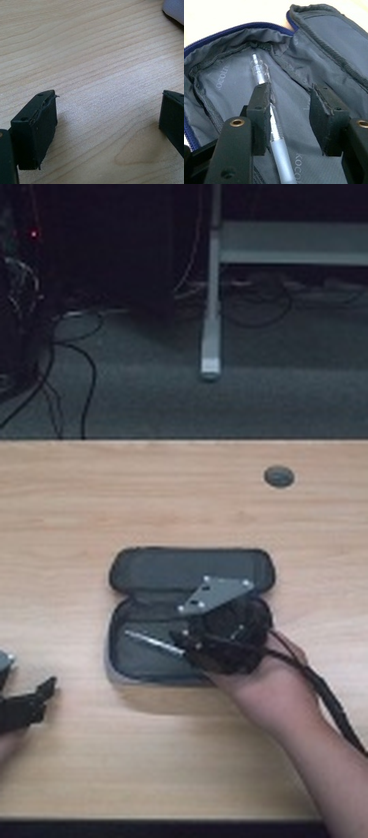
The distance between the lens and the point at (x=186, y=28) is 207 millimetres.
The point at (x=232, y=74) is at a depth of 171 millimetres.
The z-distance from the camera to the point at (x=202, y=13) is 220 millimetres.
